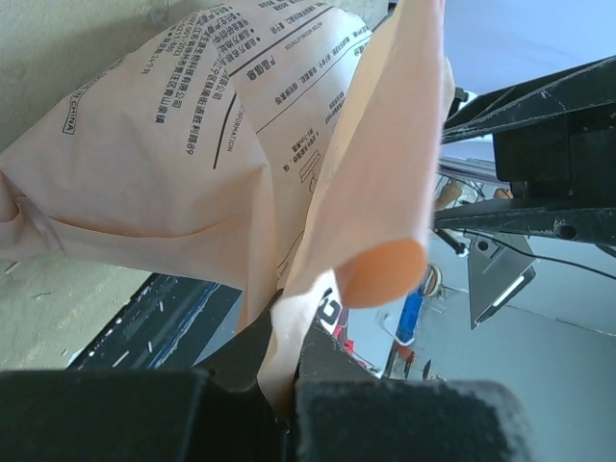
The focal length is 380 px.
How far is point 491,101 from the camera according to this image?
0.233m

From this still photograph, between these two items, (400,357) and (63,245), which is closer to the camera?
(63,245)

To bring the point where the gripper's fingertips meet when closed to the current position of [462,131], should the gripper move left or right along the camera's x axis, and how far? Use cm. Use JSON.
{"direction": "right", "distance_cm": 9.1}

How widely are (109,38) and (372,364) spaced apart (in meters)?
2.628

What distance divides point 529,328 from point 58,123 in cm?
350.8

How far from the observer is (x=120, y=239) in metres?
0.154

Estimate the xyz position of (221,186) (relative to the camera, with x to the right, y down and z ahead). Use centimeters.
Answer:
(-3.5, -1.8, 14.1)

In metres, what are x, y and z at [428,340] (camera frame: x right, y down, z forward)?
(0.902, 0.836, 2.946)

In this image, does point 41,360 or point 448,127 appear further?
point 448,127

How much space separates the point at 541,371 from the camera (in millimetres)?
2786

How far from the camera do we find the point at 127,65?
0.499 feet

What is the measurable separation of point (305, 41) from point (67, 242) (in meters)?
0.144

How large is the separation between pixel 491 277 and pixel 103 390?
0.906 meters

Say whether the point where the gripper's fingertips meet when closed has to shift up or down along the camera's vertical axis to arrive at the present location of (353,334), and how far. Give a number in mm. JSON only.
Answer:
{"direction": "down", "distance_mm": 703}

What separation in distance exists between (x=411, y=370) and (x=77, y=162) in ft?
9.683

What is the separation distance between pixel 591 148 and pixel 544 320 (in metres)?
3.433

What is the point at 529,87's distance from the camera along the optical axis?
0.214 m

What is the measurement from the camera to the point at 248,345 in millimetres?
89

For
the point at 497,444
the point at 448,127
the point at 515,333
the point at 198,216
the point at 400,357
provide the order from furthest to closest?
the point at 515,333 → the point at 400,357 → the point at 448,127 → the point at 198,216 → the point at 497,444

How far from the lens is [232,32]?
0.166 metres

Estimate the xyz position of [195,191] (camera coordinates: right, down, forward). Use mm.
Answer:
(-44, -16, 140)

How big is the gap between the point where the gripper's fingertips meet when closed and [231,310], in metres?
0.238

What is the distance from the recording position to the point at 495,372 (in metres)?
2.780

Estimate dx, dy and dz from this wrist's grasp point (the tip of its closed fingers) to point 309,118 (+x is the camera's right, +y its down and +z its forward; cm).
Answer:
(0.6, -7.8, 2.6)

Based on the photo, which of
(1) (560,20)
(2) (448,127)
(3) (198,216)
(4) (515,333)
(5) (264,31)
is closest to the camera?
(3) (198,216)

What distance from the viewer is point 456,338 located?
2956mm
